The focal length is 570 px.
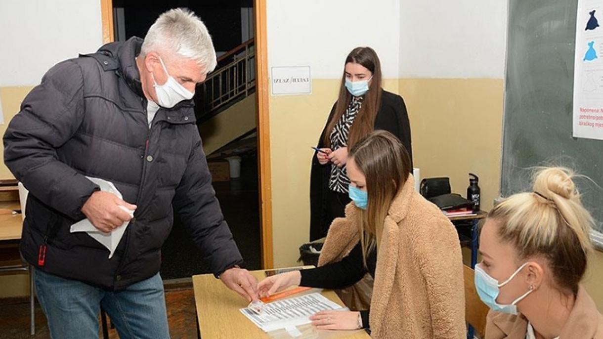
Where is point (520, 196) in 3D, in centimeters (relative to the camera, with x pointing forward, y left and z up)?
(132, -51, -6)

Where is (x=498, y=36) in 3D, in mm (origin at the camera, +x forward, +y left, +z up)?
(2869, -1002, 676)

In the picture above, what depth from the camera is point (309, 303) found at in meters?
1.84

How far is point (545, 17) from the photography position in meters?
2.52

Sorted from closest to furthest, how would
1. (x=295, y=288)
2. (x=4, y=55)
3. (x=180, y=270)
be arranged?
(x=295, y=288) < (x=4, y=55) < (x=180, y=270)

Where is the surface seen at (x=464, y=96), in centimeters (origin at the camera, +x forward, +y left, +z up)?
(319, -92, 41)

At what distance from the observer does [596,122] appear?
222 cm

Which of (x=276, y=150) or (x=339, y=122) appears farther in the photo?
(x=276, y=150)

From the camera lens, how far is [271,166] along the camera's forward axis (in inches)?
156

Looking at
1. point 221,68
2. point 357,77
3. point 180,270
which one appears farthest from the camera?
point 221,68

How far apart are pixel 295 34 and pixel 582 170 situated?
215 cm

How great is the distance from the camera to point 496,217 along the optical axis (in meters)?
1.34

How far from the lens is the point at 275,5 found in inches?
150

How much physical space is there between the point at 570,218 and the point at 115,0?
832 cm

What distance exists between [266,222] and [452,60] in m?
1.68

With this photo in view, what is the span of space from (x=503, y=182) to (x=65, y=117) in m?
2.15

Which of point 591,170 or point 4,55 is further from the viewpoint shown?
point 4,55

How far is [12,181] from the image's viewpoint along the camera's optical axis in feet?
11.6

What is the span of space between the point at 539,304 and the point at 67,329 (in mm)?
1280

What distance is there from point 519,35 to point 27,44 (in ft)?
9.53

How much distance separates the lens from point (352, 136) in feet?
9.51

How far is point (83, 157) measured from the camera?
1.60 metres

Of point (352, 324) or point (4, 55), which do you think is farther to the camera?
point (4, 55)
